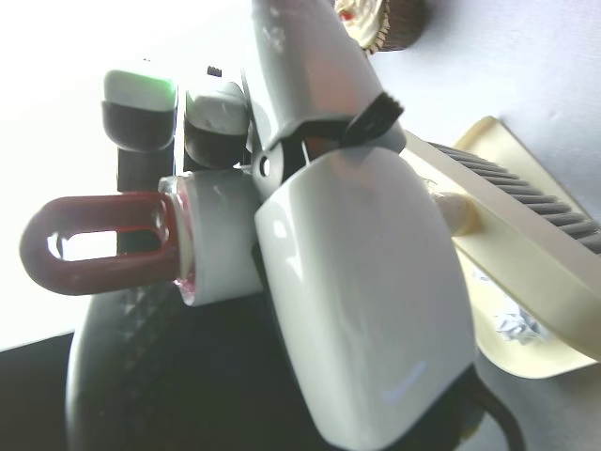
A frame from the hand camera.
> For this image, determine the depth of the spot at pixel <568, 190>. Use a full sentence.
The spot at pixel <568, 190> lies at roughly 18.8 cm from the camera.
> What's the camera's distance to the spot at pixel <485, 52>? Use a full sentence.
The spot at pixel <485, 52> has a depth from the camera of 21.4 cm.
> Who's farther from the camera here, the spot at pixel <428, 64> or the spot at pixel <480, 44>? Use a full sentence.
Of the spot at pixel <428, 64> and the spot at pixel <480, 44>, the one sitting further away is the spot at pixel <428, 64>.
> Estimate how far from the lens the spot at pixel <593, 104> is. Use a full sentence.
By my estimate, the spot at pixel <593, 104> is 16.6 cm from the camera.
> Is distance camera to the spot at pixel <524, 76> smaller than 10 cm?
no
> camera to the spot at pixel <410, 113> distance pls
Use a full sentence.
The scene depth at the spot at pixel <410, 113> is 28.5 cm.
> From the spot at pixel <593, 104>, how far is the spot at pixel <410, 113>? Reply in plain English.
Straight-line distance, the spot at pixel <593, 104> to the spot at pixel <410, 113>: 14.4 cm.
